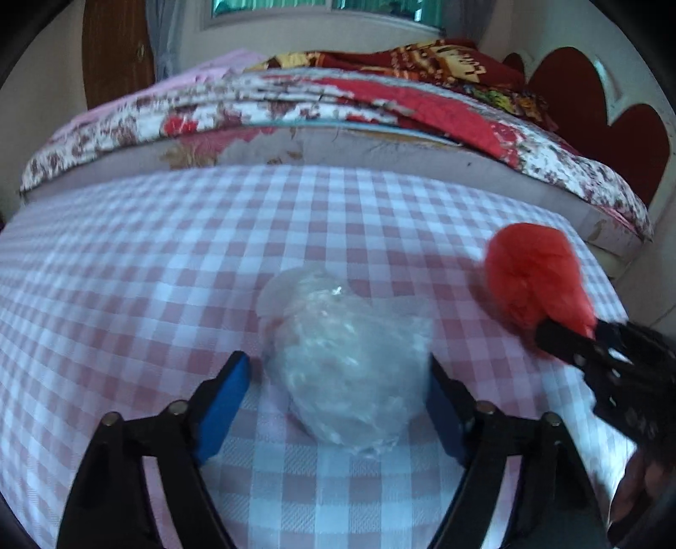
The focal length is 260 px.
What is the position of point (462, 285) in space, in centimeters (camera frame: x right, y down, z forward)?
(9.4, -0.2, 16.7)

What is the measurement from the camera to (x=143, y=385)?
4.23 inches

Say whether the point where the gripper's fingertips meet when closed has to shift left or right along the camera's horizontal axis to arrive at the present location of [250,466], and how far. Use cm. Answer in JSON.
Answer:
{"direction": "left", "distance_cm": 3.5}

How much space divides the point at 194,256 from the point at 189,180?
133 millimetres

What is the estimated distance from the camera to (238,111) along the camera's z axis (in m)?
0.267

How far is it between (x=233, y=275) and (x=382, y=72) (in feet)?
3.681

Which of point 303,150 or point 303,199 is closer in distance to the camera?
point 303,199

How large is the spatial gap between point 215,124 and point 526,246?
362mm

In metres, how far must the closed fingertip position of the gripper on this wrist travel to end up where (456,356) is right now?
0.073

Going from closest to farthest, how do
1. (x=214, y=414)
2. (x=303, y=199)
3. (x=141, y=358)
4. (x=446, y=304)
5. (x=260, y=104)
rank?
(x=214, y=414) < (x=141, y=358) < (x=446, y=304) < (x=303, y=199) < (x=260, y=104)

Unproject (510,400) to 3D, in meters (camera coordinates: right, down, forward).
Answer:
(0.105, 0.065, 0.113)

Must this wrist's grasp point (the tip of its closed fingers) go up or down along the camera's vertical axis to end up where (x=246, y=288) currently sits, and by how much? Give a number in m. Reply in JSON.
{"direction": "up", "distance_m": 0.035}

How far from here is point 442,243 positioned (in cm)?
19.3

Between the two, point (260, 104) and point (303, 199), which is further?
point (260, 104)

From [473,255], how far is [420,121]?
21.3cm

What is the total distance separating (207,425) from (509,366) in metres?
0.161

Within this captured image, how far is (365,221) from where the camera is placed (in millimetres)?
203

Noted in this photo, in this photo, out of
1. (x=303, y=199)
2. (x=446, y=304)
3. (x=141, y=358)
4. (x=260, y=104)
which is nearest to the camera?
(x=141, y=358)

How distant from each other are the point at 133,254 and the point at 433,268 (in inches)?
9.37

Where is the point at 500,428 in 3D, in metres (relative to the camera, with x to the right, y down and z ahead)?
(0.053, 0.043, 0.058)

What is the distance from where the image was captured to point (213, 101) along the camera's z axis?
0.260 metres

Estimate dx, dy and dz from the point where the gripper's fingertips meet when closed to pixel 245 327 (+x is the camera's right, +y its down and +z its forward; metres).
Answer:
(-0.047, -0.013, 0.007)

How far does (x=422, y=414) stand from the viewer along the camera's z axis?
111 mm

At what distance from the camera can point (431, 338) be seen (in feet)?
0.446

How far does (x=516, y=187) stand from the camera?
0.311 meters

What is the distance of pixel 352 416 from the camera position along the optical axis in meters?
0.091
